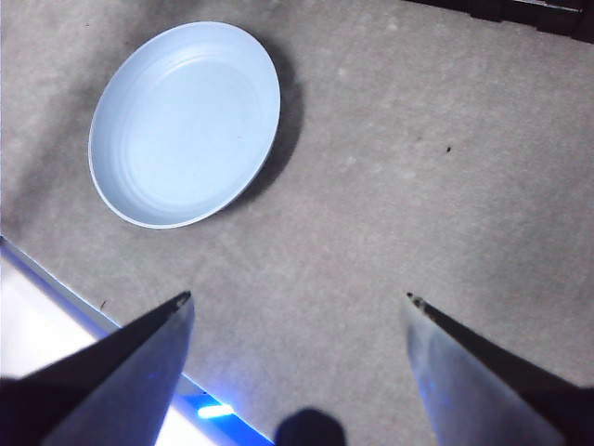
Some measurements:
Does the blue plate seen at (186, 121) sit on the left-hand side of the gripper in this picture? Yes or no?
yes
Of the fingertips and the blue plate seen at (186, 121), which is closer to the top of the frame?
the blue plate seen at (186, 121)
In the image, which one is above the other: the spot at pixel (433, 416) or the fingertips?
the fingertips
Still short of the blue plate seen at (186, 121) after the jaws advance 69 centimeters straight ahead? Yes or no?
no
